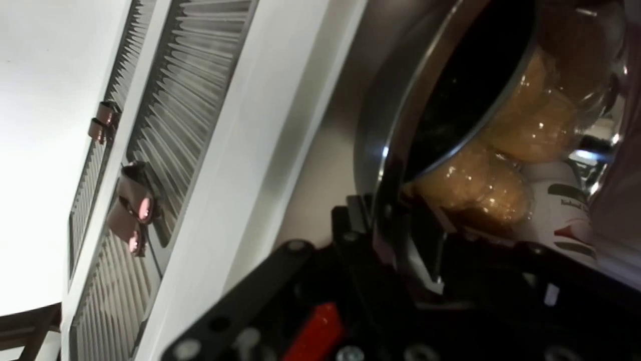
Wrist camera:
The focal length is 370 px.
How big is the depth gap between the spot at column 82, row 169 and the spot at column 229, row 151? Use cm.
43.8 cm
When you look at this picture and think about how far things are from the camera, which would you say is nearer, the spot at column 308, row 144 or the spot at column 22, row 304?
the spot at column 308, row 144
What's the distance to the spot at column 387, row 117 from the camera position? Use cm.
14.3 cm
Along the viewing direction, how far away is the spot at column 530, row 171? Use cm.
20.8 cm
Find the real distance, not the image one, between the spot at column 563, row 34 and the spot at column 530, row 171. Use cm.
7.4 cm
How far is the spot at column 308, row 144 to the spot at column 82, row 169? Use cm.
60.6 cm
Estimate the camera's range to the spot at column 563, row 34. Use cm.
19.4 cm
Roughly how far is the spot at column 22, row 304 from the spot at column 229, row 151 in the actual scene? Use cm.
70.0 cm
